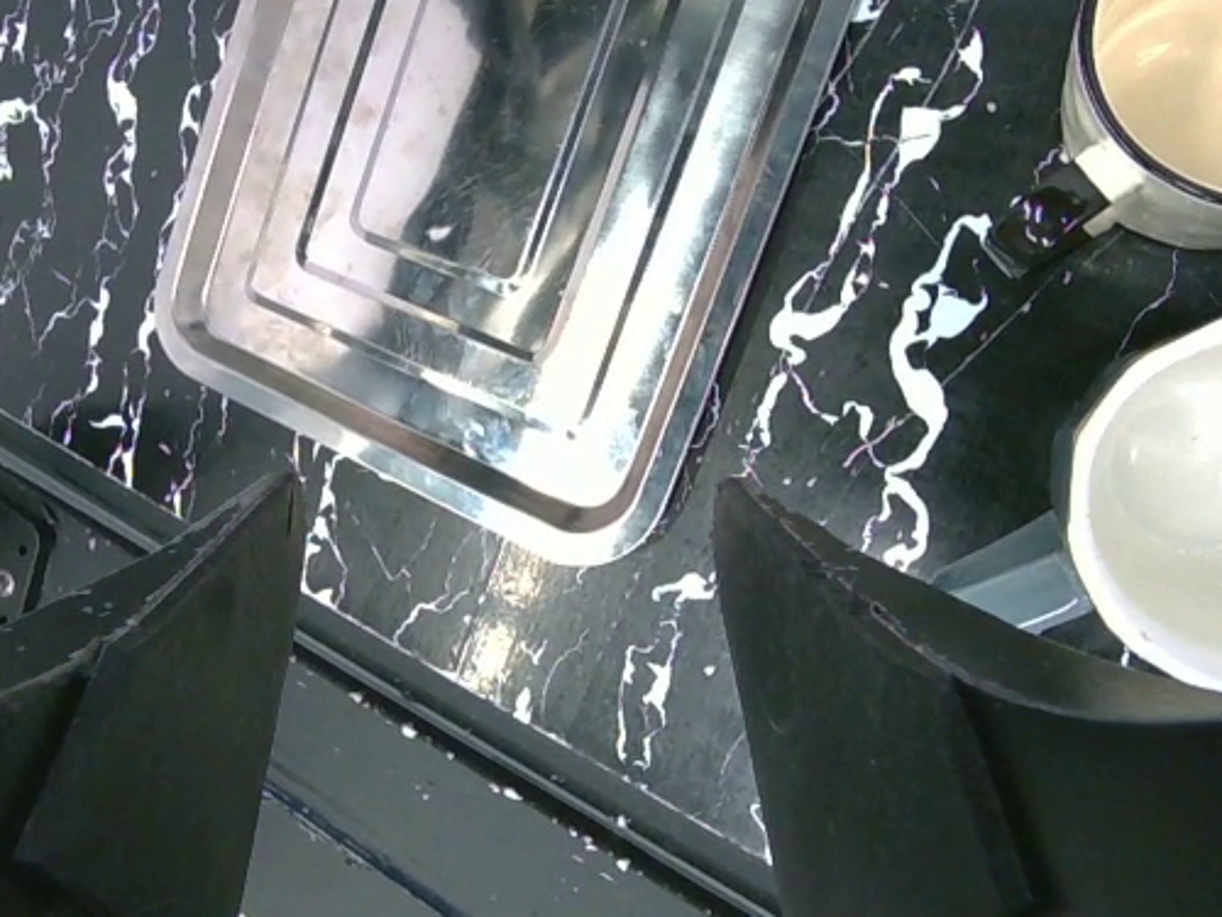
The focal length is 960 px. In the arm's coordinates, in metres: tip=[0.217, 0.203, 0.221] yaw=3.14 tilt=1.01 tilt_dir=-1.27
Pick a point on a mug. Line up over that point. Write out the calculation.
Mug: pixel (1179, 67)
Where the gripper would land: (772, 458)
Offset right in the image ≈ 0.125 m
Offset up in the image ≈ 0.116 m
Image right, in the arm's axes = (cos(yaw), sin(yaw)) = (cos(3.14), sin(3.14)) = (-1.000, 0.002)
Image up, in the arm's axes = (-sin(yaw), cos(yaw)) = (-0.002, -1.000)
Move = offset right × image right + offset up × image up = 0.125 × (-1.000, 0.002) + 0.116 × (-0.002, -1.000) = (-0.125, -0.116) m
New position = tip + move = (0.217, 0.203) + (-0.125, -0.116) = (0.092, 0.087) m
Distance to move = √((-0.125)² + (-0.116)²) = 0.171 m
Lined up already (within 0.02 m)? 0.171 ≥ 0.02, so no
